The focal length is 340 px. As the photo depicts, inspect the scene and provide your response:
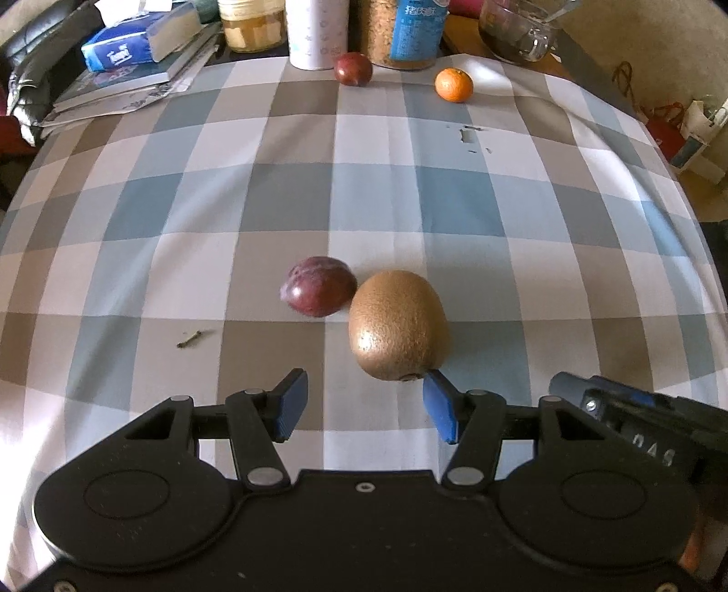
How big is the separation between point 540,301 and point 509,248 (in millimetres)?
45

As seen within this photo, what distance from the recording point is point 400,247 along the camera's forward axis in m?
0.225

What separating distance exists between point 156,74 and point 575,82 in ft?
1.763

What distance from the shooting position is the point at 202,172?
0.243 m

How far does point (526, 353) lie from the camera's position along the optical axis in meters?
0.202

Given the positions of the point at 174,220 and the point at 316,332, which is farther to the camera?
the point at 174,220

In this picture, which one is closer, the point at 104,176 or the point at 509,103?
the point at 104,176

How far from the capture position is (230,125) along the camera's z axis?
26.6cm

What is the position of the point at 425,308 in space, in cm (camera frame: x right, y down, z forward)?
(2.8, 0.6, 16.2)

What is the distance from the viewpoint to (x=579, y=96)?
0.327 m

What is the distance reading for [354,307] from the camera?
0.174 metres

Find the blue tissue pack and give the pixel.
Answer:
[120,51]

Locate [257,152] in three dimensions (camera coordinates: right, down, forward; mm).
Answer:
(-91, -119, 253)

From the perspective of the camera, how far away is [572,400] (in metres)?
0.151

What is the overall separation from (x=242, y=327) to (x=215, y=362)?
0.089 feet

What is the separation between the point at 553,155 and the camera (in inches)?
11.02

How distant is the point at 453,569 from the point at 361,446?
14.6 centimetres

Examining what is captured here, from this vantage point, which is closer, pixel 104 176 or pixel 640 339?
pixel 640 339
